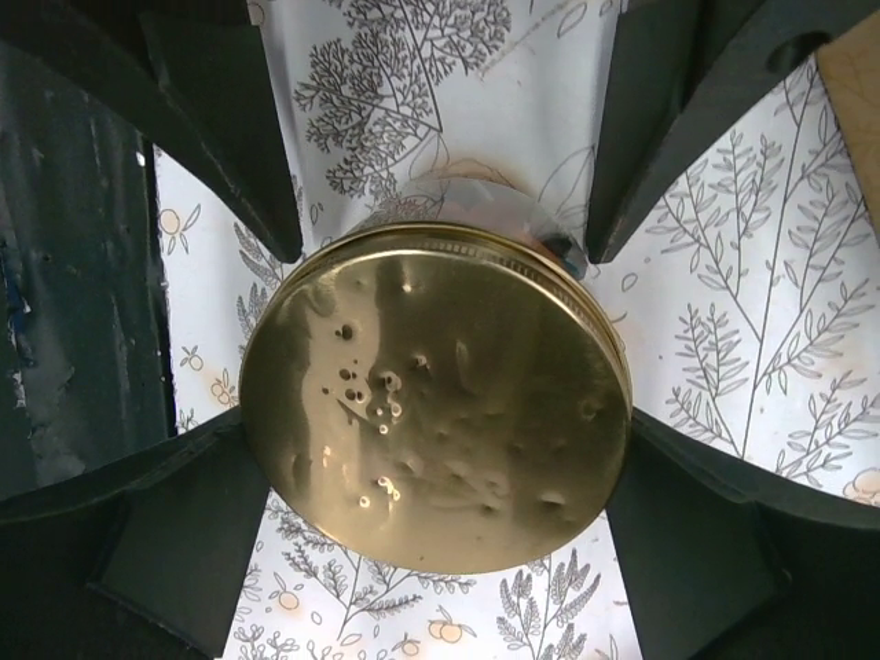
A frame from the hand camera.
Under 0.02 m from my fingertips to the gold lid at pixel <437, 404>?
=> No.
